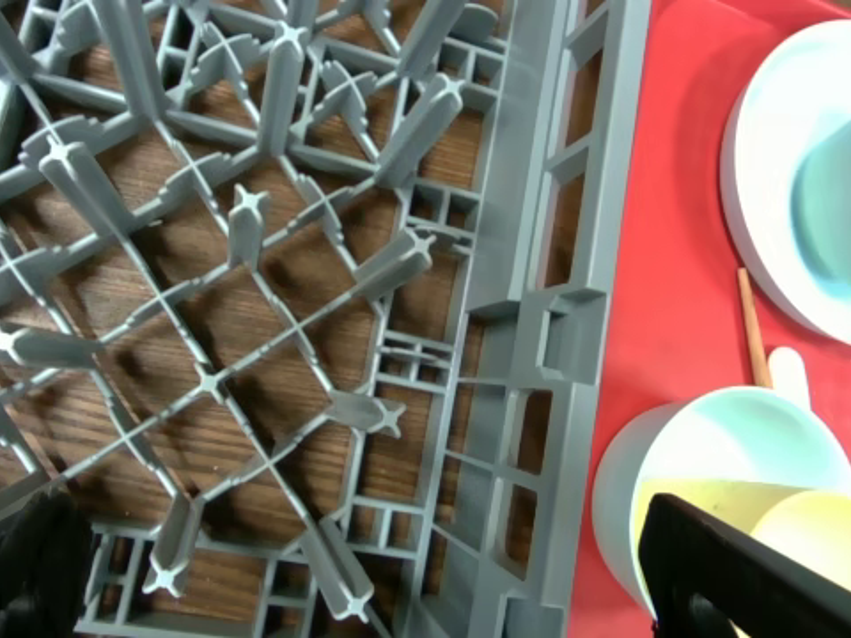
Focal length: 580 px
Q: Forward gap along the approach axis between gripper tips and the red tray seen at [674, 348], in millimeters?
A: 189 mm
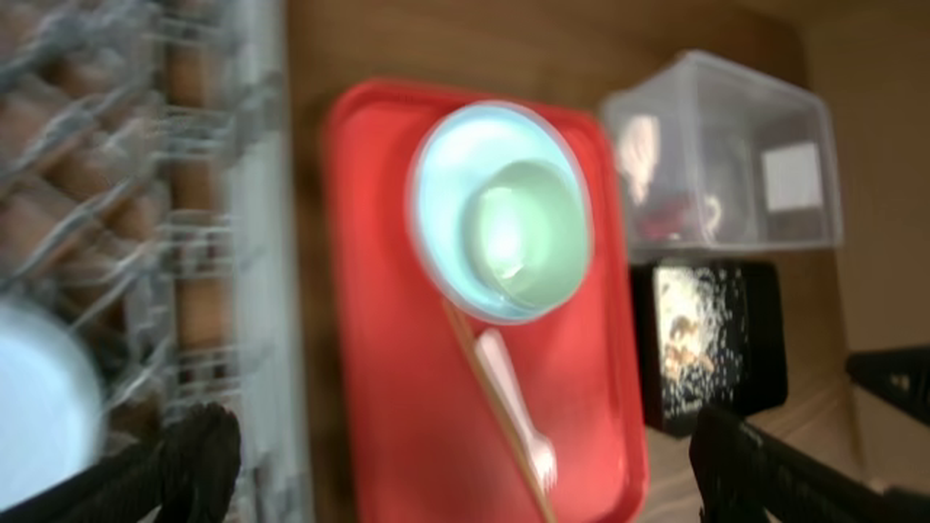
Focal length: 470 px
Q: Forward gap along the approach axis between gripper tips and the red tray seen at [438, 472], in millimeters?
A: 183 mm
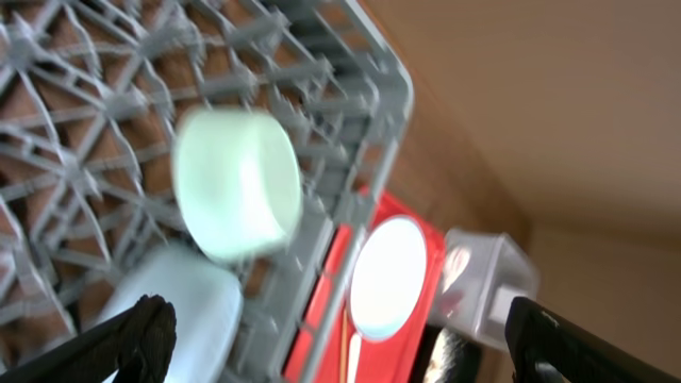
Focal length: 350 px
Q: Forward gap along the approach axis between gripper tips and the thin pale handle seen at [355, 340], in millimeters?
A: 276 mm
